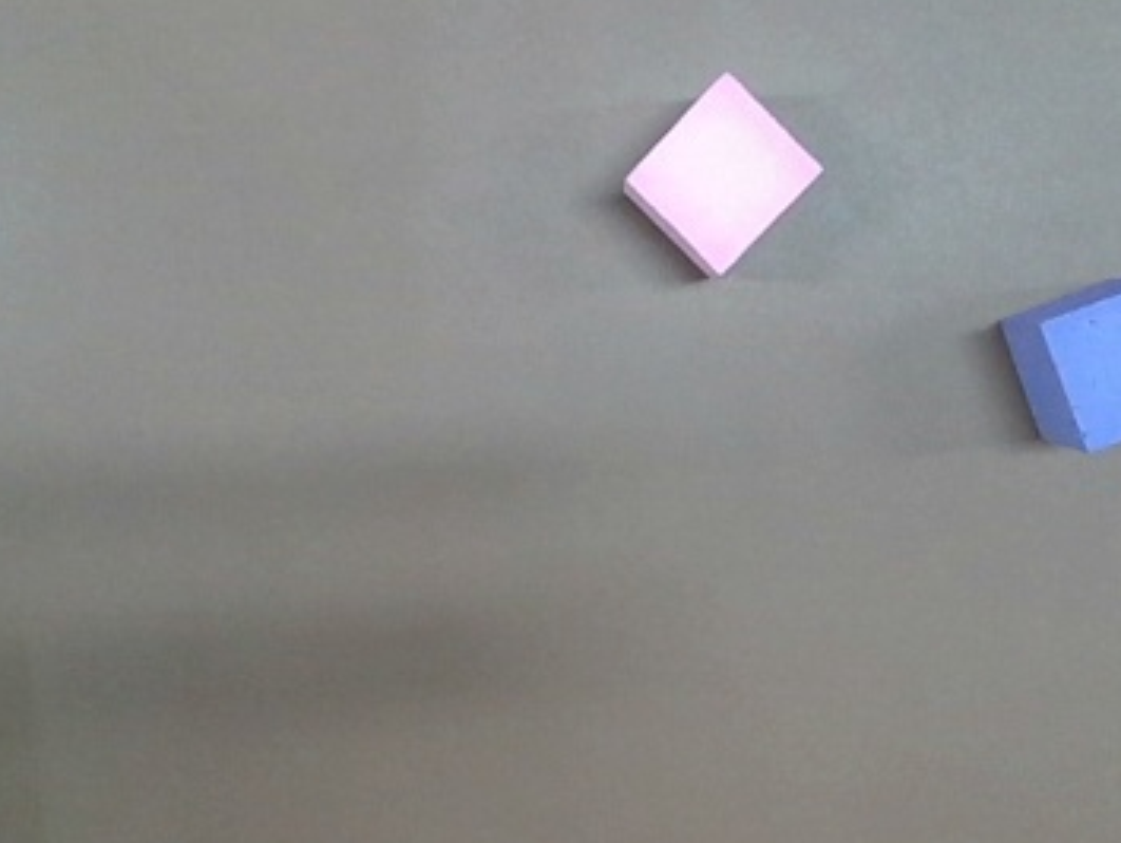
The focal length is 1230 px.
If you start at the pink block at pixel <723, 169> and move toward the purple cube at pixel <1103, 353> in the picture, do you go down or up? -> Down.
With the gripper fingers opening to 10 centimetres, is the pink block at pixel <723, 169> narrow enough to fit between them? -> Yes.
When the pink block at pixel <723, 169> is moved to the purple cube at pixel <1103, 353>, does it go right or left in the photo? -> Right.
